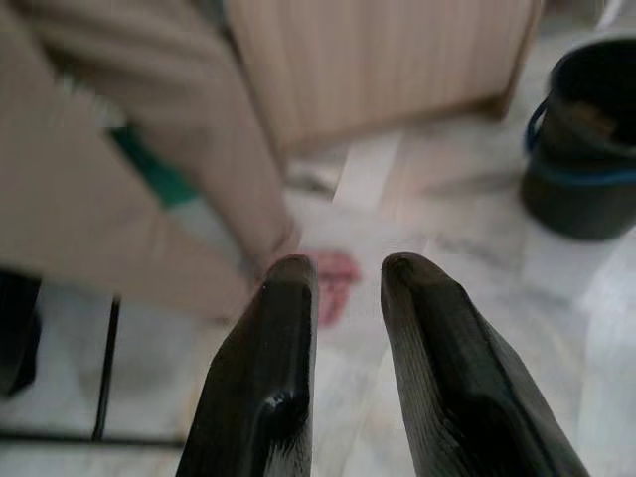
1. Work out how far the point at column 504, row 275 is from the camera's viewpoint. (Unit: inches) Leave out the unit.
32.3
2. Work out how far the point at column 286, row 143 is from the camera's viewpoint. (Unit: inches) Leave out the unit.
37.5
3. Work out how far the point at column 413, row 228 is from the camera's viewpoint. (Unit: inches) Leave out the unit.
35.0
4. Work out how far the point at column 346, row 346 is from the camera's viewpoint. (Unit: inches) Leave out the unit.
30.2
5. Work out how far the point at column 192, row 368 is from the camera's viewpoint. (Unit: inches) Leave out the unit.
32.0
